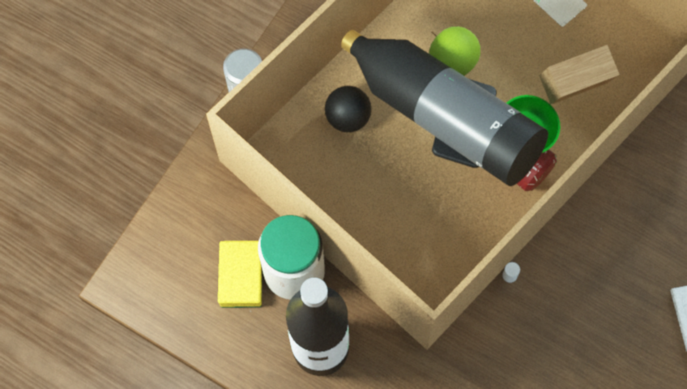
1. Need depth of the spot at (x=565, y=118) from the camera. I need it in feet. Digits only.
5.9
2. Need depth of the spot at (x=578, y=340) from the camera. I need it in feet. Digits only.
5.6
3. Need depth of the block at (x=578, y=74) from the camera. I need it in feet. Digits only.
5.5
4. Need depth of the cap at (x=511, y=272) from the camera. I need it in feet. Digits only.
5.6
5. Need depth of the bottle at (x=450, y=106) from the camera. I need it in feet. Digits only.
5.3
